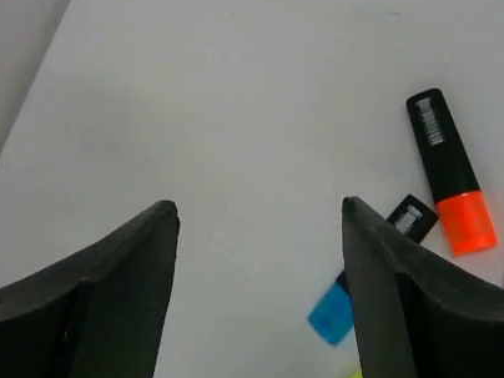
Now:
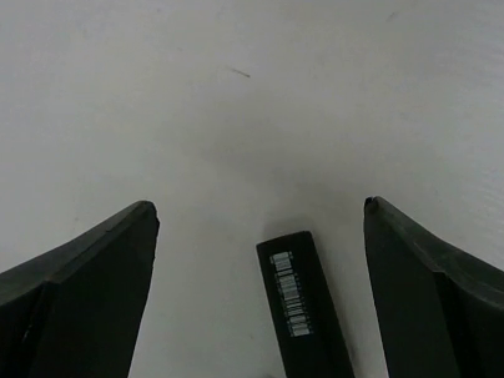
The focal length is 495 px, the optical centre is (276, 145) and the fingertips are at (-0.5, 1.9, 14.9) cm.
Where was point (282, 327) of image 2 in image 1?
[424, 142]
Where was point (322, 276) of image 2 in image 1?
[449, 113]
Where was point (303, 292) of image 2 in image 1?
[438, 119]
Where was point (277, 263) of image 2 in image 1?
[420, 105]
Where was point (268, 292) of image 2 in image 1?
[415, 124]
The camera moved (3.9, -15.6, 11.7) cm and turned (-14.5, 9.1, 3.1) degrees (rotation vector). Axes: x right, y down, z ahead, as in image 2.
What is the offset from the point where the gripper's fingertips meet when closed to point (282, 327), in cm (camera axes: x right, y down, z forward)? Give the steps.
In image 1: (424, 142)
Lens distortion: small
Without the rotation = (424, 142) rotated by (14.5, -9.1, -3.1) degrees = (341, 10)
Disparity in y = 10 − 327 = -317 px
Pixels from centre = 10 − 145 = -135 px
Depth = (focal length × move down − pixels from centre × move ahead) / disparity = (495 × (-15.6) − (-135) × 11.7) / (-317) = (-7722 − (-1579.5)) / (-317) = -6142.5 / (-317) = 19.4 cm
Right of the camera = (x − centre x) × depth / focal length = (282 − 276) × 19.4 / 495 = 0.2 cm
Down from the camera = (y − centre y) × depth / focal length = (327 − 145) × 19.4 / 495 = 7.1 cm
From the fingertips = (right, down, depth) − fingertips = (0.2, 7.1, 19.4) − (-0.5, 1.9, 14.9) = (0.7, 5.2, 4.5) cm
Is that point where the fingertips would close? no
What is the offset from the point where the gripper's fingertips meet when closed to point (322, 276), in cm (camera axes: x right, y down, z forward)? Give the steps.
In image 1: (449, 113)
Lens distortion: small
Without the rotation = (449, 113) rotated by (14.5, -9.1, -3.1) degrees = (365, -21)
Disparity in y = -21 − 276 = -297 px
Pixels from centre = -21 − 145 = -166 px
Depth = (focal length × move down − pixels from centre × move ahead) / disparity = (495 × (-15.6) − (-166) × 11.7) / (-297) = (-7722 − (-1942.2)) / (-297) = -5779.8 / (-297) = 19.5 cm
Right of the camera = (x − centre x) × depth / focal length = (322 − 276) × 19.5 / 495 = 1.8 cm
Down from the camera = (y − centre y) × depth / focal length = (276 − 145) × 19.5 / 495 = 5.2 cm
From the fingertips = (right, down, depth) − fingertips = (1.8, 5.2, 19.5) − (-0.5, 1.9, 14.9) = (2.3, 3.3, 4.6) cm
Is that point where the fingertips would close? no
